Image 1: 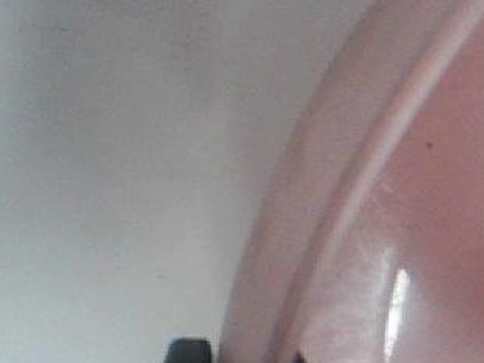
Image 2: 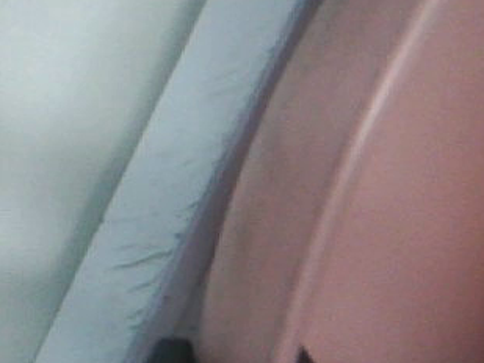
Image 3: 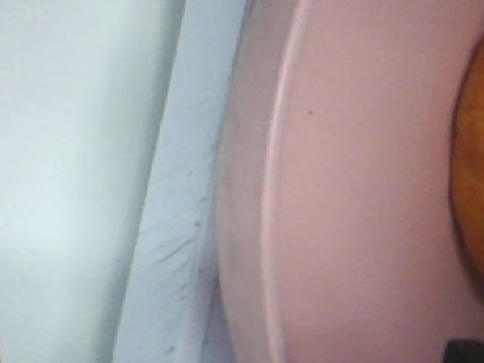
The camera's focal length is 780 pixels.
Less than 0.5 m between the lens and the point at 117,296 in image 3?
yep
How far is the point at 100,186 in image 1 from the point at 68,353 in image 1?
0.038 m
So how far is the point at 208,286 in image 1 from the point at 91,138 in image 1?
0.047 m
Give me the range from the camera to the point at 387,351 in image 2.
0.150 m
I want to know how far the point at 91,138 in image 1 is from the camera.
0.159 m
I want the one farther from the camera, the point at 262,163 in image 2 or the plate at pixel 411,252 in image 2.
the plate at pixel 411,252 in image 2
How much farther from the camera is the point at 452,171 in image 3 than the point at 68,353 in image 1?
0.049 m
